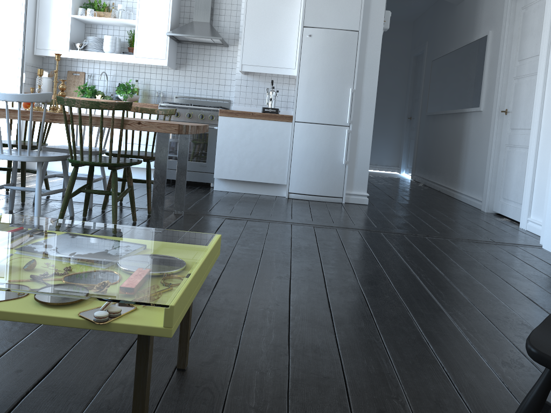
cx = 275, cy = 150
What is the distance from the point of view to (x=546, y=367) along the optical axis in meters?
0.87

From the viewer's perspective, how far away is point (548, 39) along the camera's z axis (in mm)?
4269

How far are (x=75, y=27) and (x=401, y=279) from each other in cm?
484

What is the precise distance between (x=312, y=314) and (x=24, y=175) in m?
2.72

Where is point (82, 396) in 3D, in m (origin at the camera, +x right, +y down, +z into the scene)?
(-0.51, 0.66, 1.26)

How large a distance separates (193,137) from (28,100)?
98.2 inches

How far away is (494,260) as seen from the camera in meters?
3.13

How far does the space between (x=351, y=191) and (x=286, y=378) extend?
12.2 feet

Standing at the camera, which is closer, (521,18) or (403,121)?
(521,18)

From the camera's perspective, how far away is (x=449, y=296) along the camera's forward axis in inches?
92.0

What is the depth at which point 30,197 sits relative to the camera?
3.85 metres

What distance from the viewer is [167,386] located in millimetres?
1342

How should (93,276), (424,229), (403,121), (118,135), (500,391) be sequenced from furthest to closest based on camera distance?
(403,121), (93,276), (118,135), (424,229), (500,391)

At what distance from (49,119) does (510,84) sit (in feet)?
14.9

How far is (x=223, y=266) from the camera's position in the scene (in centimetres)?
247

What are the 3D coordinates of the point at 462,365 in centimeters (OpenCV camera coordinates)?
(64, 74, 162)

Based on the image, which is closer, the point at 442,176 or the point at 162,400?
the point at 162,400

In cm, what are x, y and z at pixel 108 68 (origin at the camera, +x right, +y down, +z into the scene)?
(-208, -101, 589)

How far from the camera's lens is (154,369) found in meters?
1.42

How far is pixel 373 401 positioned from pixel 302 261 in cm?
137

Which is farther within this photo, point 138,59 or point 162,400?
point 138,59

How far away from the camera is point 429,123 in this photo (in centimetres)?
786

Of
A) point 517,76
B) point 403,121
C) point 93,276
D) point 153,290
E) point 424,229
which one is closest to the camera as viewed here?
point 424,229
